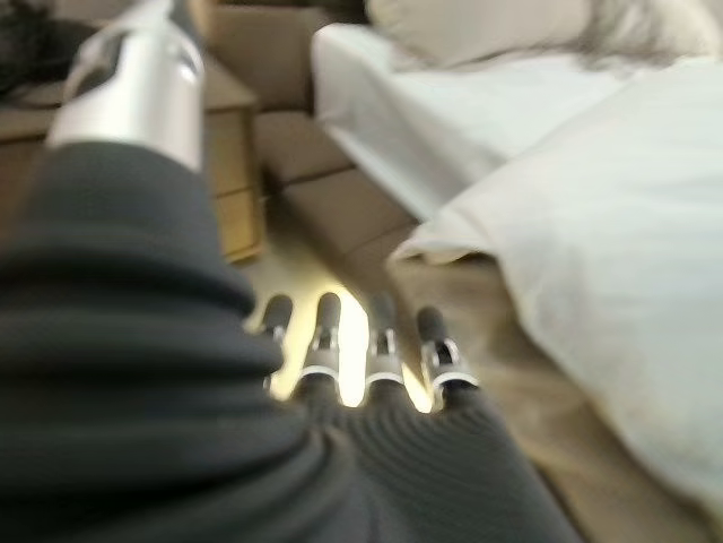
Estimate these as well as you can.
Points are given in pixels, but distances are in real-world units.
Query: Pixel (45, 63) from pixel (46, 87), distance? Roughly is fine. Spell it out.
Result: Twenty-eight millimetres.
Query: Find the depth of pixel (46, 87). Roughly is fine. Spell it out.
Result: Four hundred fifty-three millimetres.
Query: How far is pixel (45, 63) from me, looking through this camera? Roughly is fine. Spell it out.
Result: Four hundred fifty millimetres.
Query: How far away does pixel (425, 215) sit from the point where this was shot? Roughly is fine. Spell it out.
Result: Five hundred eighty-five millimetres.
